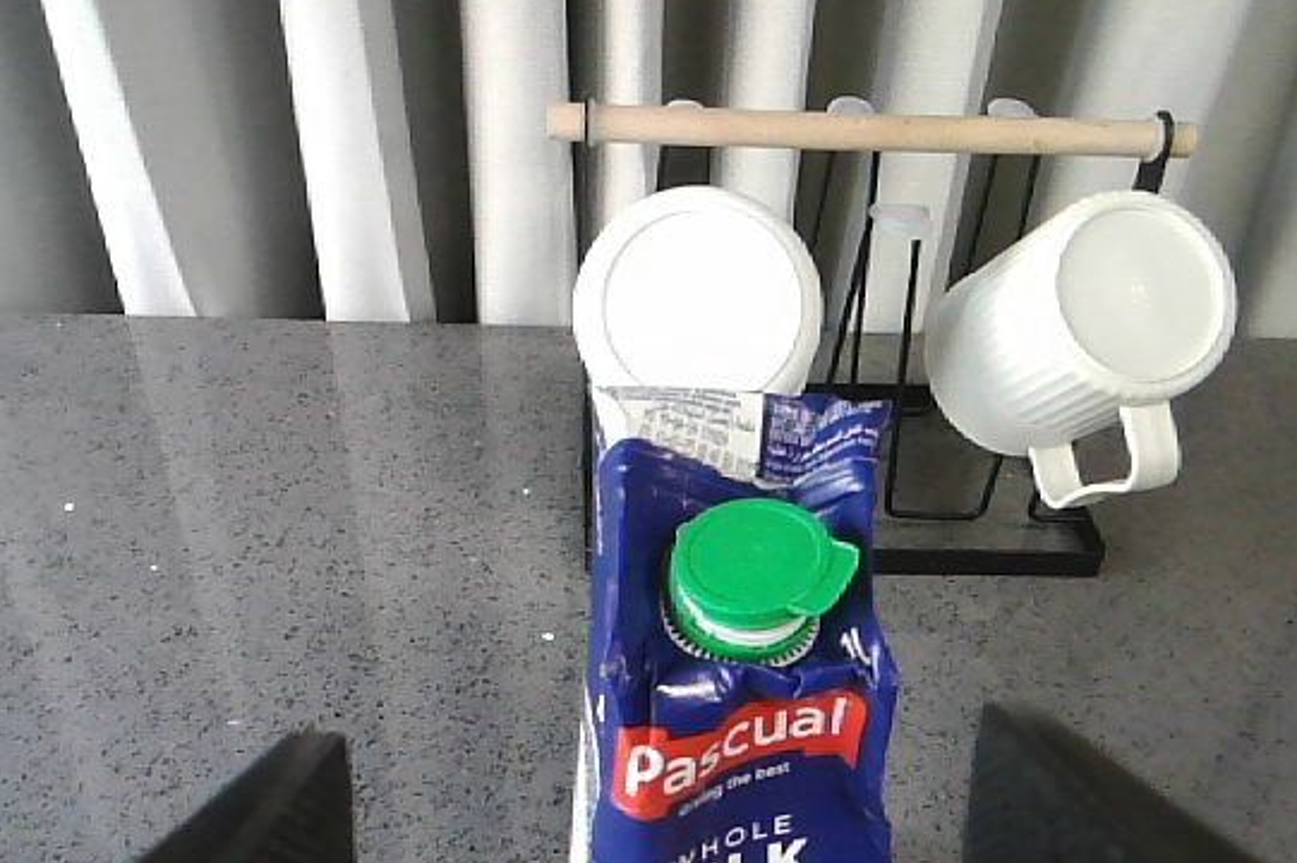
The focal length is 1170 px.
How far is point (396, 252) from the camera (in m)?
0.606
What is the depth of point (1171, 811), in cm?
8.9
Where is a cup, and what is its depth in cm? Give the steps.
Pixel: (1099, 320)
Endpoints: (979, 442), (1228, 267)
Apparent size = √((1228 - 979)² + (442 - 267)²) = 304 px
Actual size ≈ 11.1 cm
Distance = focal length · actual size / apparent size = 1170 · 11.1 / 304 = 42.7 cm
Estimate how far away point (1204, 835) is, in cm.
8.5
